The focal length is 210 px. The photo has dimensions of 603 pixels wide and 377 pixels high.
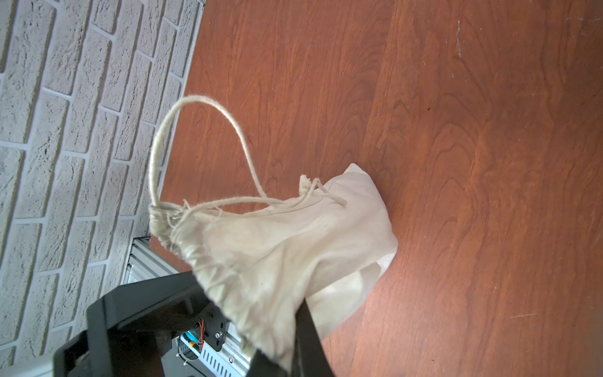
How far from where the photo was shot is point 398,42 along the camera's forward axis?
34.8cm

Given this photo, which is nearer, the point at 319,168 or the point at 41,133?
the point at 319,168

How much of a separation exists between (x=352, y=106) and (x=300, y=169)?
0.459 ft

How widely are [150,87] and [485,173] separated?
0.76 m

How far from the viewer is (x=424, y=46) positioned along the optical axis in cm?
32.8

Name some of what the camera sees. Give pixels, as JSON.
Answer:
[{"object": "bag", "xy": [277, 248]}]

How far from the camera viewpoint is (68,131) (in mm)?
474

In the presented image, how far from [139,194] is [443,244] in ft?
2.42

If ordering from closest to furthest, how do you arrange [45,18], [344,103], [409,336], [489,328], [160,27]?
[489,328], [409,336], [344,103], [45,18], [160,27]

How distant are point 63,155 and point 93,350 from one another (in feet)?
1.89

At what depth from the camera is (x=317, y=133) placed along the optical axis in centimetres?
39.7

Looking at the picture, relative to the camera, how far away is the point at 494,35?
0.29m

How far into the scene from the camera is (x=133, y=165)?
0.59 m

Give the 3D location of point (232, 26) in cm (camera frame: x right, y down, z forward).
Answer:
(-14.7, -37.6, 53.9)

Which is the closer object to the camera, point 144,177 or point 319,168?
point 319,168

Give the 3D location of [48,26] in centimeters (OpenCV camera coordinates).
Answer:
(-48.4, -29.5, 42.1)

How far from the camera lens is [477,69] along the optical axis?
0.964 ft

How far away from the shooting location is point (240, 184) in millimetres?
471
